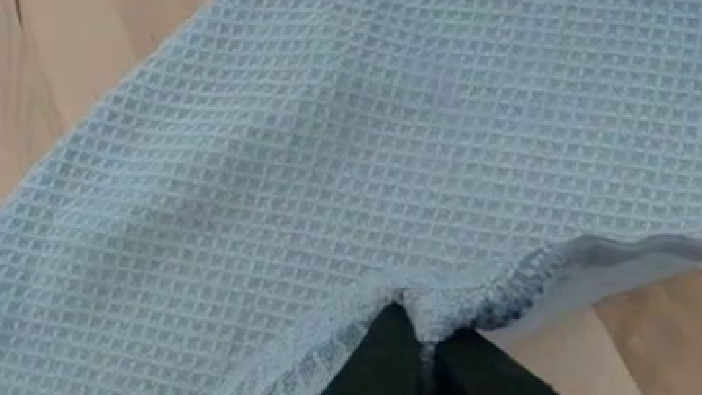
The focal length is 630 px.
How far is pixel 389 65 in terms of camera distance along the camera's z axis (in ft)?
0.98

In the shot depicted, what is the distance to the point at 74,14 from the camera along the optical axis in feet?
1.10

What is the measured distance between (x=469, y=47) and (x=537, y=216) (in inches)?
3.41

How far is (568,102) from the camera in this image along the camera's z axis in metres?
0.28

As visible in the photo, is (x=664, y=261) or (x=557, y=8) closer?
(x=664, y=261)

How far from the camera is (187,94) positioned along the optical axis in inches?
12.25

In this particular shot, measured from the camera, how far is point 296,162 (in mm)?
293

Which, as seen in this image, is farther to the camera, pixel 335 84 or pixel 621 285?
pixel 335 84

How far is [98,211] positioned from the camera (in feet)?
0.98

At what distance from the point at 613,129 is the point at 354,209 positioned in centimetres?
11.9

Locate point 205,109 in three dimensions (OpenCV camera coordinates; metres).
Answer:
(-0.069, -0.041, 0.307)

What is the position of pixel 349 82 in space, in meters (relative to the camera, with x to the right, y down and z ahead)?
(-0.001, -0.053, 0.301)

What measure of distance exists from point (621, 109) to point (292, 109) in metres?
0.15

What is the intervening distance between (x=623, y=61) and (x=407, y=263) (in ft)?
0.44

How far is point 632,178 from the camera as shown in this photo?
0.878 ft

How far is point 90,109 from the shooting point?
31.6 cm

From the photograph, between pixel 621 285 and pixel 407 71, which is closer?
pixel 621 285

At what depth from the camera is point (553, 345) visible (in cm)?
25.3

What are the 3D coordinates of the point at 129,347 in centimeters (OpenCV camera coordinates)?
(-9.6, 6.5, 27.5)

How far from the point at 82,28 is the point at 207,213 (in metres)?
0.12

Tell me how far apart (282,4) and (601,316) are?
0.681 feet
